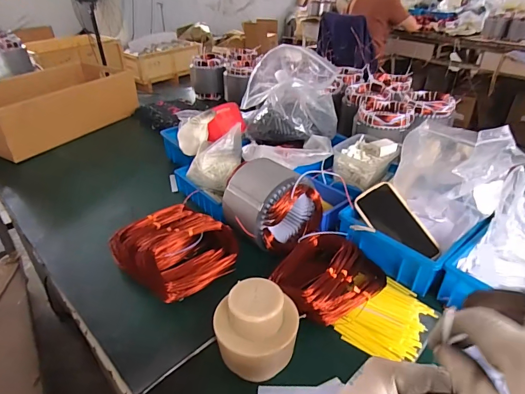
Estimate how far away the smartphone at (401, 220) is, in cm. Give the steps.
Opposite edges: (374, 185), (432, 259)
Real span parallel to the image plane ≈ 17.6 cm
Span in pixels = √((432 - 374)² + (259 - 185)²) = 94 px
Focal length ≈ 360 px
Distance from the camera = focal length · real span / span in pixels = 360 · 17.6 / 94 = 67.4 cm
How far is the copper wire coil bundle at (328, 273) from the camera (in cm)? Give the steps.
Opposite edges: (298, 242), (363, 303)
Real span parallel to the image plane ≈ 15.7 cm
Span in pixels = √((363 - 298)² + (303 - 242)²) = 89 px
Distance from the camera = focal length · real span / span in pixels = 360 · 15.7 / 89 = 63.5 cm
